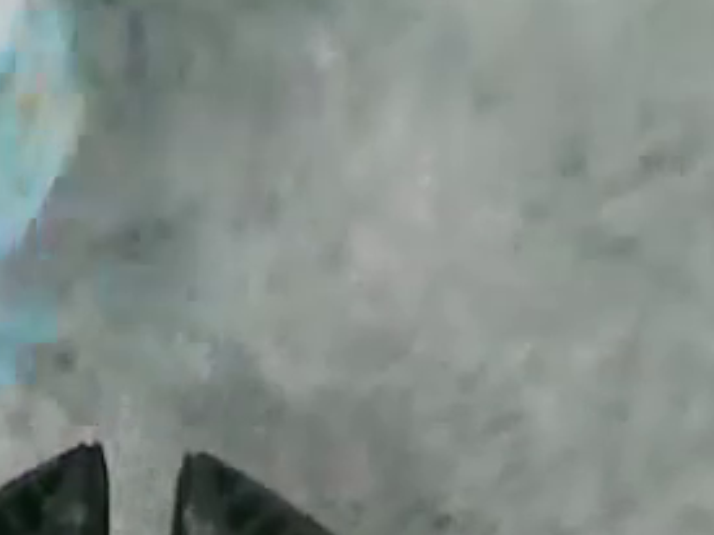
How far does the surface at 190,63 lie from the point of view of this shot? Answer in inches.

~7 in.

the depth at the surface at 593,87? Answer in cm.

~19 cm.

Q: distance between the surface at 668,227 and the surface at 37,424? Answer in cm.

~10 cm.

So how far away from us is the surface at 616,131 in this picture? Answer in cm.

~19 cm.

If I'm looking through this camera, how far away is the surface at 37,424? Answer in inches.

~6 in.

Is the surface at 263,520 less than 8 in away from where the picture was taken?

Yes.

